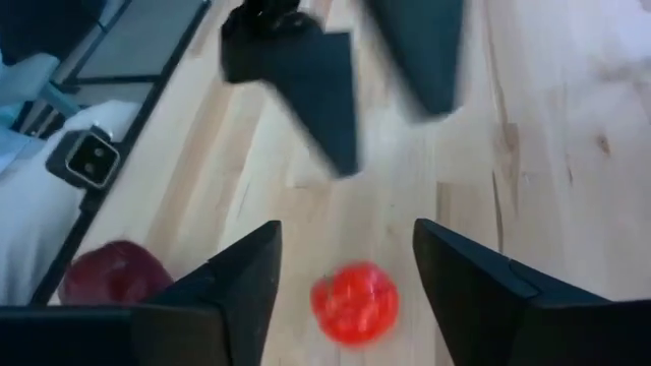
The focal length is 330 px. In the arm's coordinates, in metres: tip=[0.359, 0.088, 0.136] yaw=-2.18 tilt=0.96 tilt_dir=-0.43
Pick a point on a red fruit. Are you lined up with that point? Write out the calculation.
Red fruit: at (354, 303)
Spot straight below the gripper: (383, 305)
Gap right in the image ≈ -0.016 m
Gap up in the image ≈ 0.001 m
Image right, in the arm's axes = (cos(yaw), sin(yaw)) = (cos(-2.18), sin(-2.18)) = (-0.572, -0.820)
Image up, in the arm's axes = (-sin(yaw), cos(yaw)) = (0.820, -0.572)
Move = gap right * image right + gap up * image up = -0.016 * (-0.572, -0.820) + 0.001 * (0.820, -0.572) = (0.010, 0.013) m
Goal = tip + move = (0.359, 0.088) + (0.010, 0.013) = (0.369, 0.101) m
Length of the move = sqrt(0.010^2 + 0.013^2) = 0.016 m
Lined up (within 0.02 m)? 0.016 < 0.02, so yes
